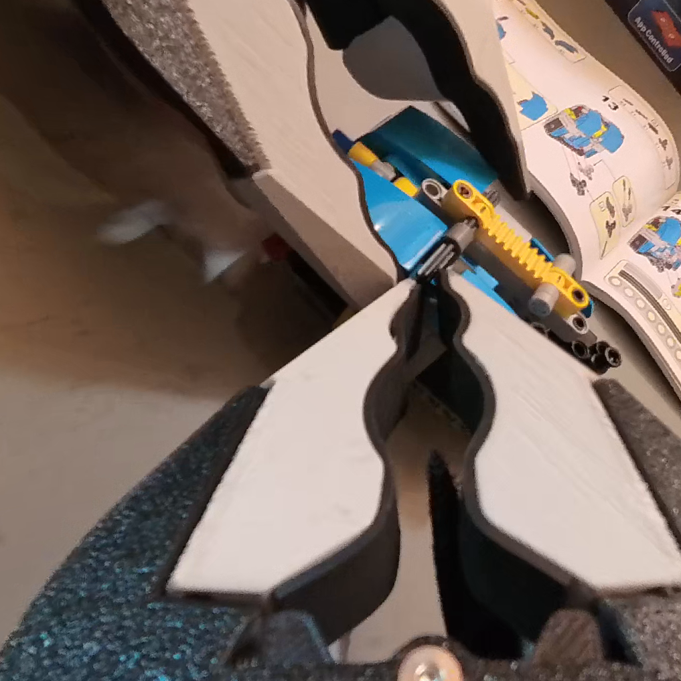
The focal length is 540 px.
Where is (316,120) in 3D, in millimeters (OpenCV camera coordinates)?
(-4, -53, 131)

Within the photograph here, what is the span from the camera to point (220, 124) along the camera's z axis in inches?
4.74

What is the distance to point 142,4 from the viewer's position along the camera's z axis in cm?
11.1

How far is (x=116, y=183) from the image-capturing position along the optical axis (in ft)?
0.645

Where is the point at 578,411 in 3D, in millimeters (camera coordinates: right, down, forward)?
(40, 11, 83)

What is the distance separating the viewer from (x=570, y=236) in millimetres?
242

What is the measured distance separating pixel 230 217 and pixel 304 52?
0.282 feet

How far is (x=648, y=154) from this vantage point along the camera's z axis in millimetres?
279

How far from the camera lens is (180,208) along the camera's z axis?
0.200 m

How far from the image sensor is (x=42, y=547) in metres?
0.154

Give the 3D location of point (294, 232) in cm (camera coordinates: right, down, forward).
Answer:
(-0.9, -2.7, 13.8)

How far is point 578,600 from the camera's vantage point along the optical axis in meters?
0.059

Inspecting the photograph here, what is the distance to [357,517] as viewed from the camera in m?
0.072
